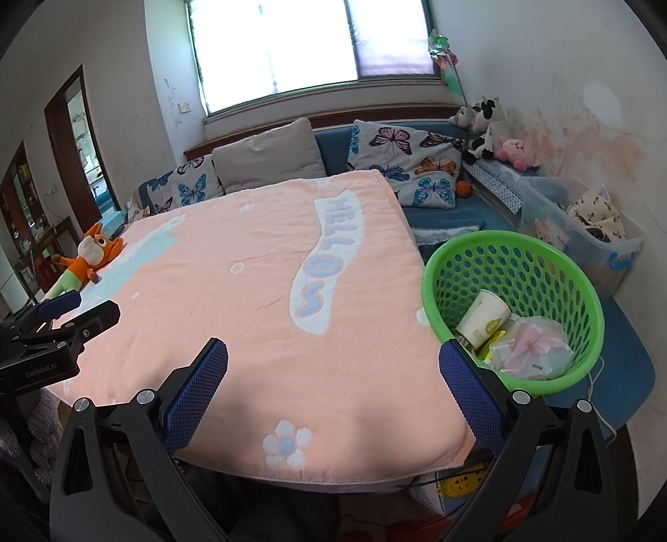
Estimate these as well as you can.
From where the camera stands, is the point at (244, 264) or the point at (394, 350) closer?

point at (394, 350)

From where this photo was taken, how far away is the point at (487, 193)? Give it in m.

1.08

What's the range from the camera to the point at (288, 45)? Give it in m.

1.54

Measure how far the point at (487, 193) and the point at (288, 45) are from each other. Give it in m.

1.90

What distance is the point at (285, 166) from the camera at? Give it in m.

1.27

